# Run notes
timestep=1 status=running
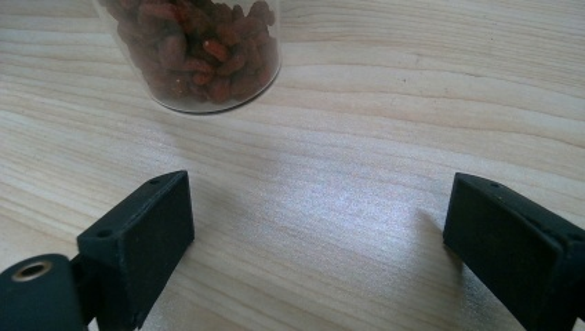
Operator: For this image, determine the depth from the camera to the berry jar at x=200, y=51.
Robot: 10.0 cm.
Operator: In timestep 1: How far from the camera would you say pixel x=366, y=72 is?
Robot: 13.5 cm.
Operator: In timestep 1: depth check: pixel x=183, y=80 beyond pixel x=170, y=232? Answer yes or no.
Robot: Yes.
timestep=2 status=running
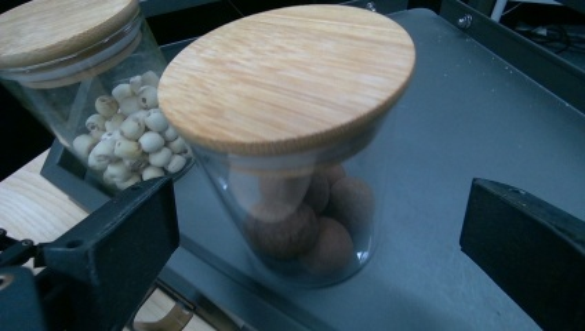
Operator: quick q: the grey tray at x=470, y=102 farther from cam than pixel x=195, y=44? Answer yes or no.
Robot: Yes.
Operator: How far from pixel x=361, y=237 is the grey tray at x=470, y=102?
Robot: 12.8 cm.
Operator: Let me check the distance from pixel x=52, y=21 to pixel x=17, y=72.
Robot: 2.6 cm.
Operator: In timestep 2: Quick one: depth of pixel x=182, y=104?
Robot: 7.1 cm.
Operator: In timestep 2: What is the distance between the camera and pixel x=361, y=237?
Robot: 11.3 cm.
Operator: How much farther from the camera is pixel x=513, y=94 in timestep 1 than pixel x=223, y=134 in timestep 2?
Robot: 6.8 cm.
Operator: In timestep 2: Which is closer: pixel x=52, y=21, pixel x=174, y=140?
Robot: Pixel x=52, y=21.
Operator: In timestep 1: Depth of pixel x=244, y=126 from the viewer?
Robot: 12.1 cm.
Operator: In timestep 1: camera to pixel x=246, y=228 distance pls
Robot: 10.1 cm.
